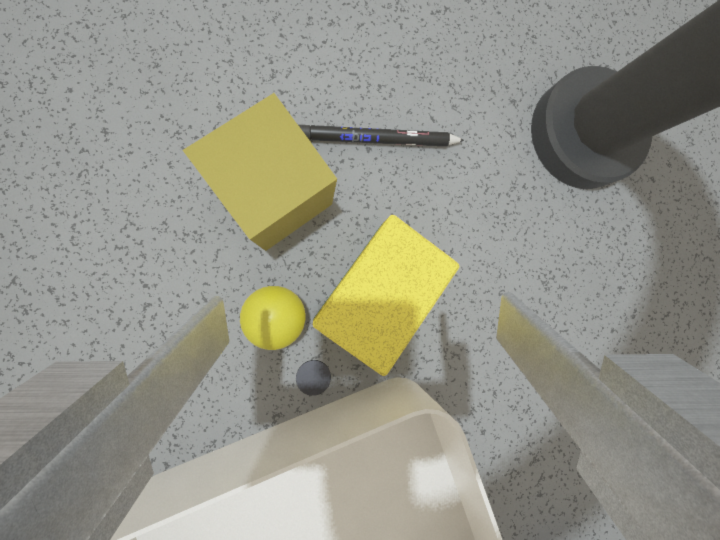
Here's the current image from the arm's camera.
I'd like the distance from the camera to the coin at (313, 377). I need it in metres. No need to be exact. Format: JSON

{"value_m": 0.23}

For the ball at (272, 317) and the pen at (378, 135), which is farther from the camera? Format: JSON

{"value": "pen"}

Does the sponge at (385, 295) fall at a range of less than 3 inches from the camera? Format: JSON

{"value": false}

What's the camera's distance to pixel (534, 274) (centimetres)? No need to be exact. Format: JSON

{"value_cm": 26}

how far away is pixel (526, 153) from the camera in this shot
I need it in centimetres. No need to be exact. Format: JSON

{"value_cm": 26}

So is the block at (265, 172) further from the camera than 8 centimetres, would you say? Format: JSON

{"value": true}

